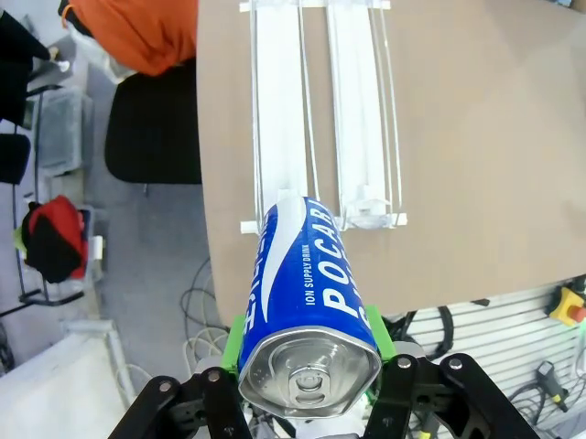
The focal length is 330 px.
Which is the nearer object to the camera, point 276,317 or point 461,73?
point 276,317

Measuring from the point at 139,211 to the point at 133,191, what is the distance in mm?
101

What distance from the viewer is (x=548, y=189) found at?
1.583 feet

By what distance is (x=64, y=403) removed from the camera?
3.408 ft

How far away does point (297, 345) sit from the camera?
10.5 cm

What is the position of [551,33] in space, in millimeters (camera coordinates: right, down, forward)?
(527, -424, 447)

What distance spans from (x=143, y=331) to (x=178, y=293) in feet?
0.974

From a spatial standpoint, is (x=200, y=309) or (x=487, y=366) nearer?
(x=487, y=366)

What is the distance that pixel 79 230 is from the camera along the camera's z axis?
4.018 ft

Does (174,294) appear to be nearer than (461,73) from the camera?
No

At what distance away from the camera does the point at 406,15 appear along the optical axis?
0.451m

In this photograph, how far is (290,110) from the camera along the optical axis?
18.40 inches

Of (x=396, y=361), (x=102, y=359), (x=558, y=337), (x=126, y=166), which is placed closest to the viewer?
(x=396, y=361)

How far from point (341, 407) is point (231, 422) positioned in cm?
4.9

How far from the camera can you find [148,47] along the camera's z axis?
2.731 ft

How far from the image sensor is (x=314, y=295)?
0.386ft

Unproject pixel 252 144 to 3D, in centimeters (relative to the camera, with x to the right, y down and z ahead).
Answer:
(-7.1, -13.6, 47.8)

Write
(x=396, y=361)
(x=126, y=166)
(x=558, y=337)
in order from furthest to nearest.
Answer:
(x=126, y=166) > (x=558, y=337) > (x=396, y=361)

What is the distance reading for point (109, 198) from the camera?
140.6cm

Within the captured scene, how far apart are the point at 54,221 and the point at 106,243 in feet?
1.039

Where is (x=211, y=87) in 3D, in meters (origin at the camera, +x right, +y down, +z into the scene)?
(-0.136, -0.231, 0.467)

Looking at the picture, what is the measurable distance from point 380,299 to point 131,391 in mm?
1598

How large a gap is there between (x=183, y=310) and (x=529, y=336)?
1.366 m
